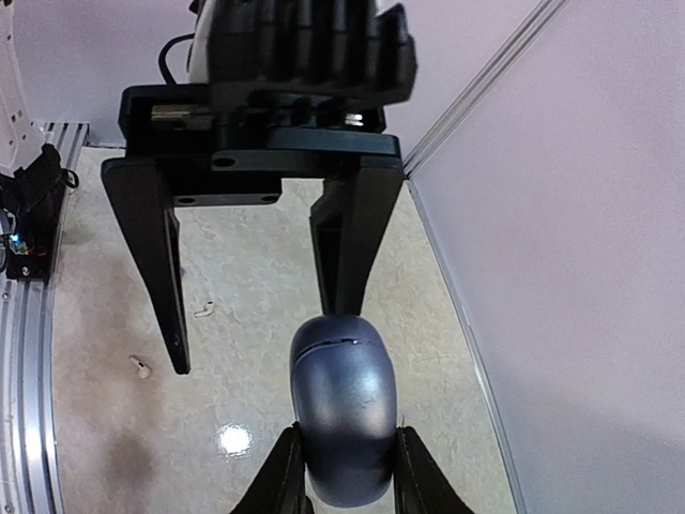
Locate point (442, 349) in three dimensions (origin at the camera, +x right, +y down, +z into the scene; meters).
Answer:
(0.183, 0.174, 0.648)

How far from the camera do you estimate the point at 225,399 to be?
437 mm

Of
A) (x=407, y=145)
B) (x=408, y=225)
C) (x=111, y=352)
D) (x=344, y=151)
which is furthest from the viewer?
(x=407, y=145)

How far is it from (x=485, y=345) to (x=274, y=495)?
0.713 meters

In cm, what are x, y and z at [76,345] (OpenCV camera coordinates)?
(-34.4, 11.5, 37.3)

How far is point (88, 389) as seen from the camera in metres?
0.355

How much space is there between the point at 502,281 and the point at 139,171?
2.234 ft

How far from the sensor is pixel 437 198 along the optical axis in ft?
2.701

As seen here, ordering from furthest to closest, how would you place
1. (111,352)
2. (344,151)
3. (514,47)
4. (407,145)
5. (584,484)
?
1. (407,145)
2. (514,47)
3. (584,484)
4. (111,352)
5. (344,151)

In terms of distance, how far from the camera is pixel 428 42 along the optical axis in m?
0.579

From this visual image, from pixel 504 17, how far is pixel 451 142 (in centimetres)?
31.2

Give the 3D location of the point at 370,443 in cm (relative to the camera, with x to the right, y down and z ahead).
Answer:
(0.6, 4.5, 7.9)

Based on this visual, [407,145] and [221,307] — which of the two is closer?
[221,307]

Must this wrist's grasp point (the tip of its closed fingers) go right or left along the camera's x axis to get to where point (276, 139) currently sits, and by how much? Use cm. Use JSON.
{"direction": "left", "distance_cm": 2.3}

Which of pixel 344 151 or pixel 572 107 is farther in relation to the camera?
pixel 572 107

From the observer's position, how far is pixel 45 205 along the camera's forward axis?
380 mm

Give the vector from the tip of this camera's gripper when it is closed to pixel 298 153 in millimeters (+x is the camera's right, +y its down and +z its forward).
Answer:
(-17, -87, 28)

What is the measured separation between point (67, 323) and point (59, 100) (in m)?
0.397

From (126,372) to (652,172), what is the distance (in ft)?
2.588

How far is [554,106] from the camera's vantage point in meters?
0.548

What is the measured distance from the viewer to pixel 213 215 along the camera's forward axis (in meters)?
0.570

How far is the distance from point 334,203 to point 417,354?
1.714ft

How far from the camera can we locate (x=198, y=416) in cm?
40.9

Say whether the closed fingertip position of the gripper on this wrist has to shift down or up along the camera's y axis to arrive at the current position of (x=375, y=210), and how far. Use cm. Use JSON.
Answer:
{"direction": "up", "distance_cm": 6.9}

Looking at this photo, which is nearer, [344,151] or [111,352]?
[344,151]

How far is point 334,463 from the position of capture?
0.258 feet

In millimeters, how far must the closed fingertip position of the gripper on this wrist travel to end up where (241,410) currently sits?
400
